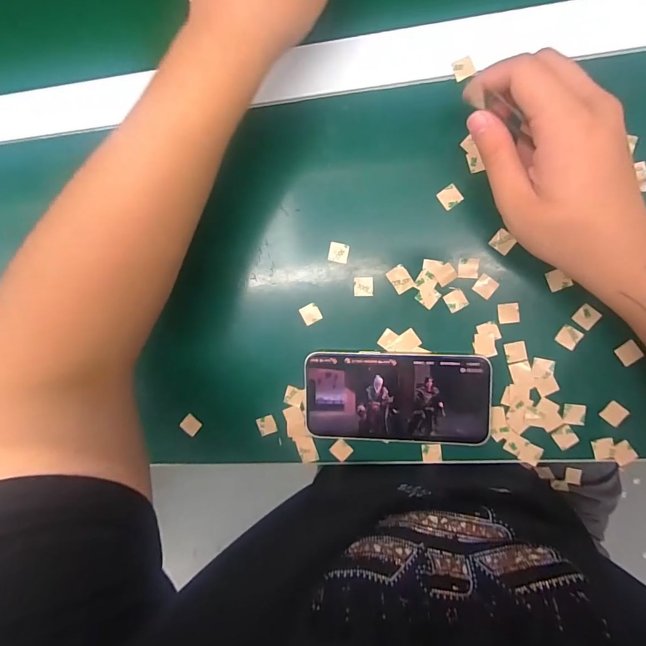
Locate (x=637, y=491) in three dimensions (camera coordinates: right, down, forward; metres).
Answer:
(0.875, 0.468, 0.964)

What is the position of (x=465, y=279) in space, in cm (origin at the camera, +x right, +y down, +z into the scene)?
(11.1, -3.3, 27.2)

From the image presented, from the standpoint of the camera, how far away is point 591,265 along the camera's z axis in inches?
7.80

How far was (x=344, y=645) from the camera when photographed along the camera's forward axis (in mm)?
188

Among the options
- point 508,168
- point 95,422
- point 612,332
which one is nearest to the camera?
point 508,168

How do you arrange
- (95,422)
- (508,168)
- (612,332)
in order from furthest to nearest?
(612,332)
(95,422)
(508,168)

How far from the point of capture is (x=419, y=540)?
25.7cm

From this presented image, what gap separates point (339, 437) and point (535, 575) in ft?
0.517

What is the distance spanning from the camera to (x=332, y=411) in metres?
0.300

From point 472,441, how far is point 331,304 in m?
0.154

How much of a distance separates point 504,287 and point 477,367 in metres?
0.065

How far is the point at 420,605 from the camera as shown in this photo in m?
0.220

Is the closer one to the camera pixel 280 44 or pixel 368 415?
pixel 280 44

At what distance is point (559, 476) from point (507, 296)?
226 mm

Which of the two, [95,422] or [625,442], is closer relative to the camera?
[95,422]

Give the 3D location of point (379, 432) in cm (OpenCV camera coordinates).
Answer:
(4.6, 8.8, 29.5)

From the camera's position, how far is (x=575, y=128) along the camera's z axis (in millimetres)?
169

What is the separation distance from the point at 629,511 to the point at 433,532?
1146 millimetres

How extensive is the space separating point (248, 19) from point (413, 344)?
238 millimetres

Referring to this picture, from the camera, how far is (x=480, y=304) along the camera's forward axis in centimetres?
27.2

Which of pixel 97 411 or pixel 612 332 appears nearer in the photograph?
pixel 97 411

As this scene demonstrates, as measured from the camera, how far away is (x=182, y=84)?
0.212m

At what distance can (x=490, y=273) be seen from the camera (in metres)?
0.269
